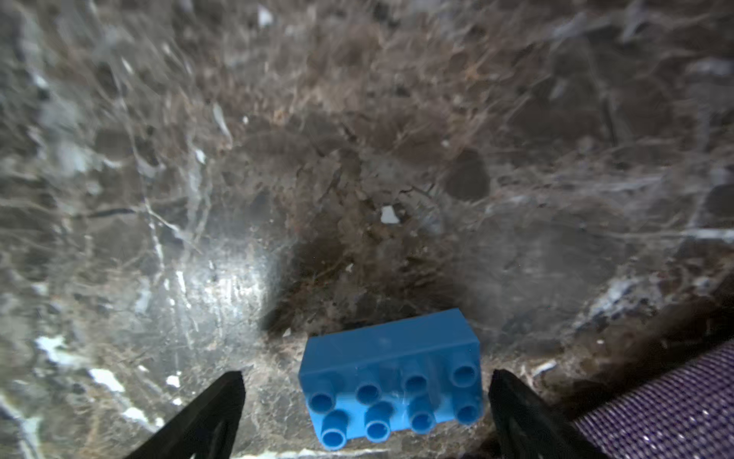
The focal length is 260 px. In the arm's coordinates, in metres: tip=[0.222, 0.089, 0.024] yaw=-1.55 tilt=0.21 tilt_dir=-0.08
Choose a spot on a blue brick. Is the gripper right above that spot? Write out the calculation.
Blue brick: pixel (391, 376)
Spot straight below the gripper: (364, 382)
Offset right in the picture: about 0.009 m
Offset up in the picture: about 0.005 m
Picture right, in the arm's axes = (cos(yaw), sin(yaw)) = (cos(-1.55), sin(-1.55)) = (0.021, -1.000)
Picture up, in the arm's axes = (-sin(yaw), cos(yaw)) = (1.000, 0.021)
Move = offset right * picture right + offset up * picture up = 0.009 * (0.021, -1.000) + 0.005 * (1.000, 0.021) = (0.005, -0.009) m
Goal = tip + move = (0.222, 0.089) + (0.005, -0.009) = (0.227, 0.080) m
Distance to move = sqrt(0.005^2 + (-0.009)^2) = 0.010 m
Lined up (within 0.02 m)? 0.010 < 0.02, so yes
